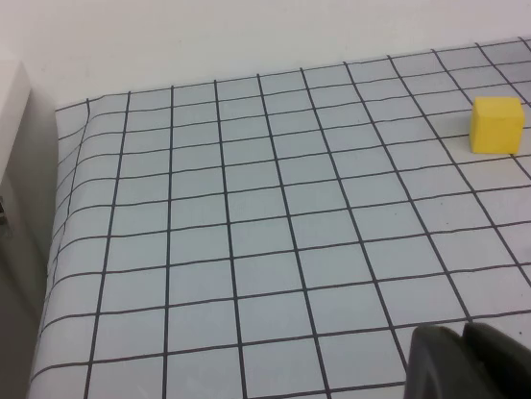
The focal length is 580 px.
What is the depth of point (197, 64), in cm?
74.5
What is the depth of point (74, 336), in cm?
43.7
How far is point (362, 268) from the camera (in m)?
0.462
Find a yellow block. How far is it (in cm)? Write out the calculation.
Position in the image: (496, 119)
Endpoints: (496, 97), (496, 153)
Size in pixels = 153 - 97 = 56 px
Real size ≈ 5.3 cm
Depth = focal length · real size / size in pixels = 580 · 5.3 / 56 = 54.9 cm
